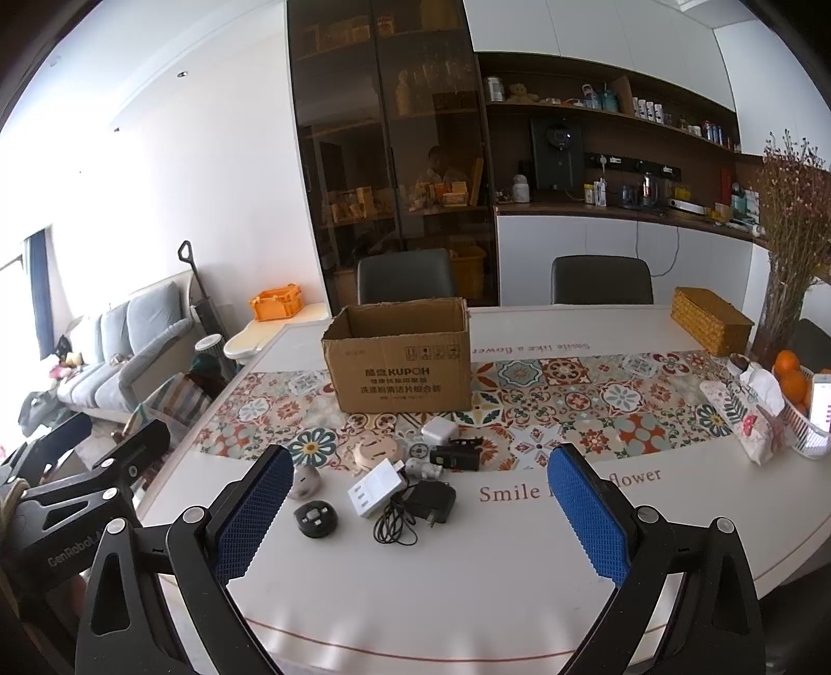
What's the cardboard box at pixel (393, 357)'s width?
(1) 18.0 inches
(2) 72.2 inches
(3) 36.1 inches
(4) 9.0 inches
(4) 9.0 inches
